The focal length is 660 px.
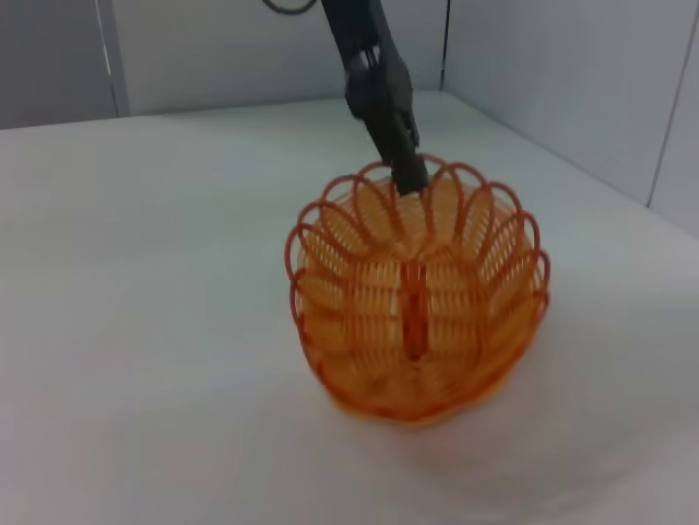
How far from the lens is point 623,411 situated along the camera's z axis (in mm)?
343

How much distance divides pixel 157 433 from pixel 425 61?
2.056 feet

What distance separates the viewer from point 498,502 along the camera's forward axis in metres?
0.29

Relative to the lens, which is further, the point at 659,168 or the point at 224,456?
the point at 659,168

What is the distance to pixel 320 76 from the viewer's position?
2.601 feet

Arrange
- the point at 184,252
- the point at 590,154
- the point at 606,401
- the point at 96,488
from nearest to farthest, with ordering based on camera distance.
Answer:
the point at 96,488, the point at 606,401, the point at 184,252, the point at 590,154

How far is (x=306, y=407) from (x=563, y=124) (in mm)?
419

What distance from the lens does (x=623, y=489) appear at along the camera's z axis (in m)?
0.30

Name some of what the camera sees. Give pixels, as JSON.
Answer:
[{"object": "basket", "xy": [421, 317]}]

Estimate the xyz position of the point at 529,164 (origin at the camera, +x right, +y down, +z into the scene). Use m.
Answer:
(0.165, -0.095, 0.636)

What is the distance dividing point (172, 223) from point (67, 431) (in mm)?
229

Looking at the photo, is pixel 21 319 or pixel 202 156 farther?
pixel 202 156

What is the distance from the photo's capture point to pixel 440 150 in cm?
66.6

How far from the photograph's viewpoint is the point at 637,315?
1.374ft

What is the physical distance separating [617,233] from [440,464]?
28.4 centimetres

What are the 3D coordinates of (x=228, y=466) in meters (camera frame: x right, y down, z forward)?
(-0.059, 0.094, 0.308)

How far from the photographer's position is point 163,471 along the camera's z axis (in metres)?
0.30

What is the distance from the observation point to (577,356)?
38.3 cm
